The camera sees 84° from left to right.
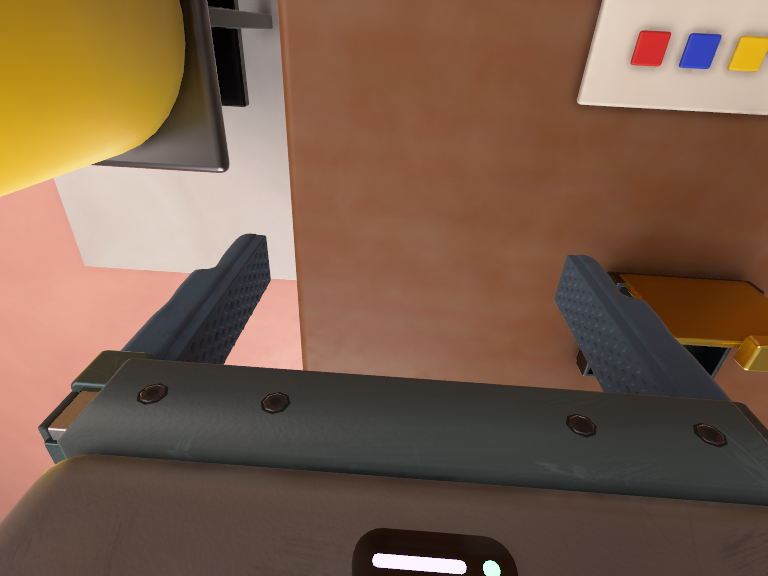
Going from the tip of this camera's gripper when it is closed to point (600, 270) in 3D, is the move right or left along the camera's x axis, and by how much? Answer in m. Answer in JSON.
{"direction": "right", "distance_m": 0.062}

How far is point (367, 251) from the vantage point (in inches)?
16.31

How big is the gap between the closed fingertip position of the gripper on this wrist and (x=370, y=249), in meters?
0.252

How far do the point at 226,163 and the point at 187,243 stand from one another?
2.358 feet

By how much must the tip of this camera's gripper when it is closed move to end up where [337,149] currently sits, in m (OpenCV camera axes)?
(-0.051, -0.111, 0.203)

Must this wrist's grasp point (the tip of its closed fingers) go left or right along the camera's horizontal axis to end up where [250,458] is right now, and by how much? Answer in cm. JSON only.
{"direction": "left", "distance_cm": 3.1}

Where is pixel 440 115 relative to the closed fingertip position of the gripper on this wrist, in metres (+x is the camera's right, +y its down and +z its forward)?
(0.035, -0.133, 0.184)

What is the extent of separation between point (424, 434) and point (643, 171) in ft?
1.258

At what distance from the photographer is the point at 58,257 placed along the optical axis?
137.5 cm

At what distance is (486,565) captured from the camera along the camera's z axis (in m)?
0.049

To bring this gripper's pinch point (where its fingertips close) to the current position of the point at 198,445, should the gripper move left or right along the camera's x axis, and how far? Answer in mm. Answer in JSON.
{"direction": "left", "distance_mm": 39}

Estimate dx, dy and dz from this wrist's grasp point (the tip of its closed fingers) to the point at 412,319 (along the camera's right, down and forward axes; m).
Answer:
(0.019, 0.041, 0.289)

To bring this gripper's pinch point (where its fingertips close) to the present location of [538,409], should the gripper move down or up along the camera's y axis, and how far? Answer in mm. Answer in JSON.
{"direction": "down", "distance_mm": 28}

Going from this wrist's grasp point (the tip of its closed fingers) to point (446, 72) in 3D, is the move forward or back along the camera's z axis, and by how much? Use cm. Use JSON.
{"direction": "forward", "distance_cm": 16.8}

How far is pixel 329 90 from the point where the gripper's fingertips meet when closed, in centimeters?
24.1

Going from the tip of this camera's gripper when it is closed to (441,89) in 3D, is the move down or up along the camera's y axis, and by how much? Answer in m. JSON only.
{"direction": "up", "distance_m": 0.149}

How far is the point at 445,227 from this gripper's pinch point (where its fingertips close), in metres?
0.243

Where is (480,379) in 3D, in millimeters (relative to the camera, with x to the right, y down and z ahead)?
(111, 105, 490)

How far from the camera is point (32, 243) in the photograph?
53.31 inches

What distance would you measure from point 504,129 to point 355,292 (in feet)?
0.676
